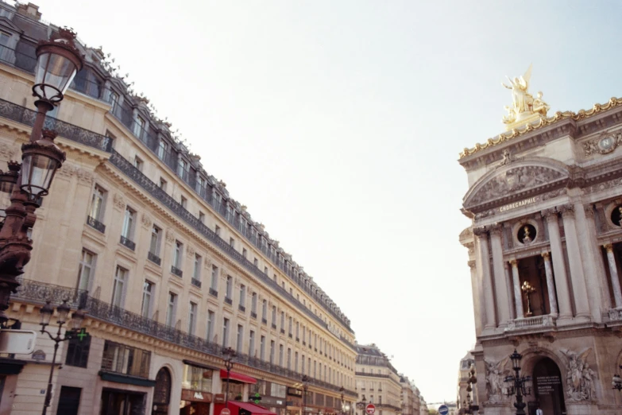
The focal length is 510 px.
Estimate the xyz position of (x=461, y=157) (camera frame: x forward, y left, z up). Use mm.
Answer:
(34938, -10241, 3369)

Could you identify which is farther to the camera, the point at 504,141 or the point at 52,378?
the point at 504,141

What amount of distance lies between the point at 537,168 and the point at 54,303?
26.0 m

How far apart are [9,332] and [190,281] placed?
23.7m

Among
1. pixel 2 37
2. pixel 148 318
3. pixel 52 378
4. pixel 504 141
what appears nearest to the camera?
pixel 52 378

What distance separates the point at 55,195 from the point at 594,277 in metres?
25.9

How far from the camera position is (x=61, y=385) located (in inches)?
733

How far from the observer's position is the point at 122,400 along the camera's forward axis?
22.2 m

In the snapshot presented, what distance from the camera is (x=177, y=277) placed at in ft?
90.5

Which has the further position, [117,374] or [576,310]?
[576,310]

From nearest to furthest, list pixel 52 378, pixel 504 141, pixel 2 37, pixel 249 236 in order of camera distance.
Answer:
pixel 52 378, pixel 2 37, pixel 504 141, pixel 249 236

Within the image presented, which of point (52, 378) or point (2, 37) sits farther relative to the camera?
point (2, 37)

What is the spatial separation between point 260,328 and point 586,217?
75.7 feet

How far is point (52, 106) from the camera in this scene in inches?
264

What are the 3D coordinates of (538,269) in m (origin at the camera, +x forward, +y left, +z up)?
(31.19, -13.76, -3.78)

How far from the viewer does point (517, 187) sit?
3086cm

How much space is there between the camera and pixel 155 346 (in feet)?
80.2

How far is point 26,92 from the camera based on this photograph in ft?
68.2

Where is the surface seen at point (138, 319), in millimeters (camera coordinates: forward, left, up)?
(23250, 7783, -5075)

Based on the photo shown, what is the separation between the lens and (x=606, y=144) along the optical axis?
28922mm

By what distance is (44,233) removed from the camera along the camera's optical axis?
1934 cm

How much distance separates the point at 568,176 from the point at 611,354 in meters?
9.52

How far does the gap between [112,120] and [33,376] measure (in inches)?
436
